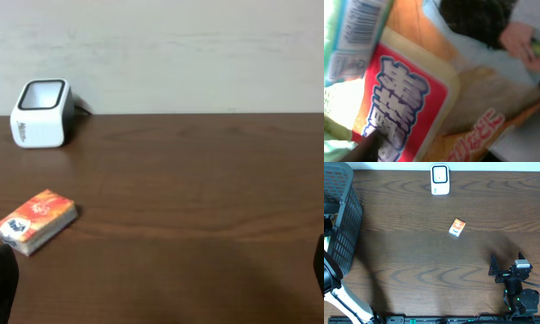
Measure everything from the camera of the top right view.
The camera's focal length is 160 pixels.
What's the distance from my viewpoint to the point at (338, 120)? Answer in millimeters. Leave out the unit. 94
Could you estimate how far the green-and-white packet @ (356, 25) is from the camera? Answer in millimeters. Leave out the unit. 49
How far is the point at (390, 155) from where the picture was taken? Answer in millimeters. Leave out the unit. 82
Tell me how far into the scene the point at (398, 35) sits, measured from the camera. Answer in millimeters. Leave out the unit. 60
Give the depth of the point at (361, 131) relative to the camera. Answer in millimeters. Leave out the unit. 88
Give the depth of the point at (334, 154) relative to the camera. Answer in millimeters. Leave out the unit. 89
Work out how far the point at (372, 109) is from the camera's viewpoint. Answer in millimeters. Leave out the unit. 79
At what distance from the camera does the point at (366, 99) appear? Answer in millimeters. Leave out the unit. 78
